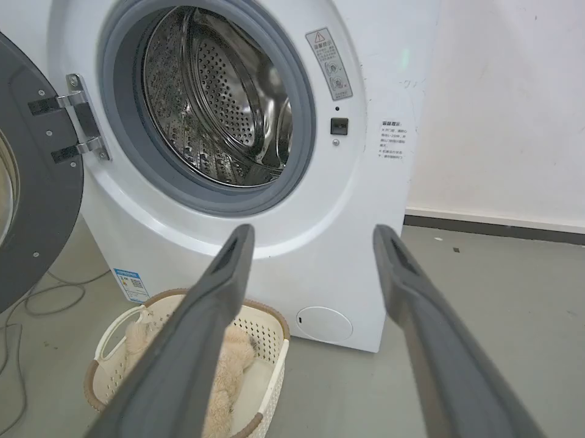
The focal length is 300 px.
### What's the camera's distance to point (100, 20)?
40.0 centimetres

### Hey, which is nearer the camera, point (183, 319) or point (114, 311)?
point (183, 319)

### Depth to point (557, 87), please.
66.4 centimetres

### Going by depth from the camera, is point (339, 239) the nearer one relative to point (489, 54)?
yes

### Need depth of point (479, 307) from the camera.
69.9 centimetres

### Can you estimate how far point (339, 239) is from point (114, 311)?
64.3 centimetres

